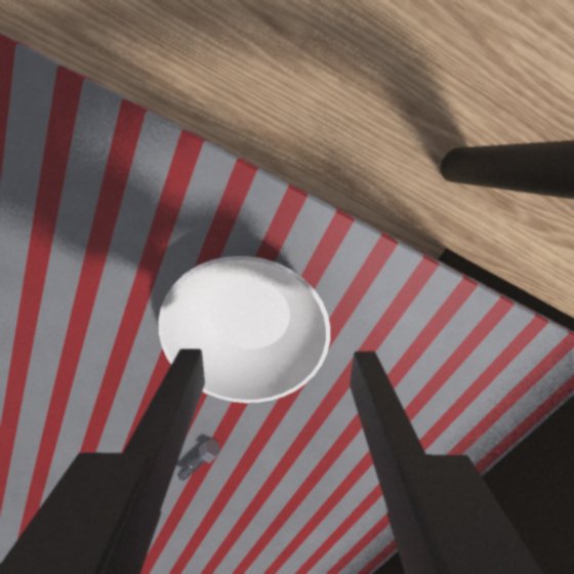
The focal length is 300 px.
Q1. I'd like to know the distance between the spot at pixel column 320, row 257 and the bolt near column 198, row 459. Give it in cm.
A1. I'd say 24.6 cm.

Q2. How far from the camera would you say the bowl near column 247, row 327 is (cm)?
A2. It's about 25.7 cm away.

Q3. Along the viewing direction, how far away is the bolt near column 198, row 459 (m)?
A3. The camera is 0.309 m from the bolt near column 198, row 459.

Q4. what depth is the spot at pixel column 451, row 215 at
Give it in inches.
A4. Roughly 34.5 in.

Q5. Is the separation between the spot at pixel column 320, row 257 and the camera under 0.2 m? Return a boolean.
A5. false

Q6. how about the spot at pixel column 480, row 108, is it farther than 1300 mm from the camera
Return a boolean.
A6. false

